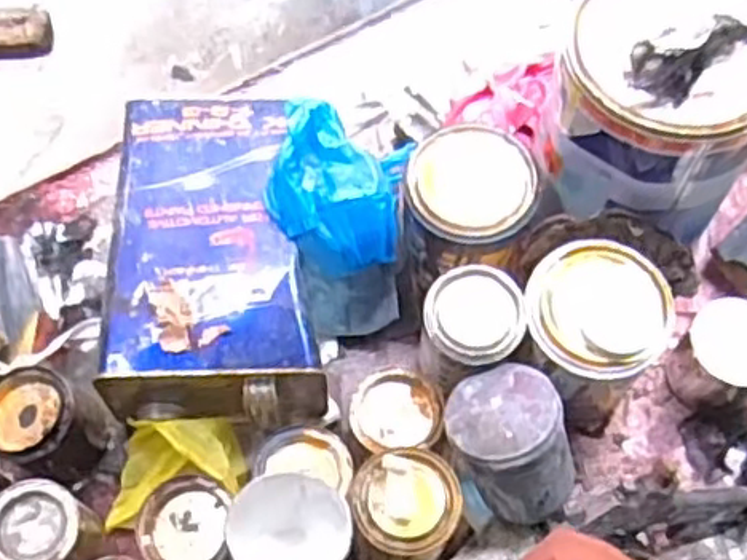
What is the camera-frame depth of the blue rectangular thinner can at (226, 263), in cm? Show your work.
Edges: (211, 97), (211, 418)
Actual size across the view ≈ 25.4 cm
Size in pixels = 418 − 97 = 321 px
Focal length ≈ 920 px
Depth = focal length × actual size / size in pixels = 920 × 25.4 / 321 = 72.8 cm
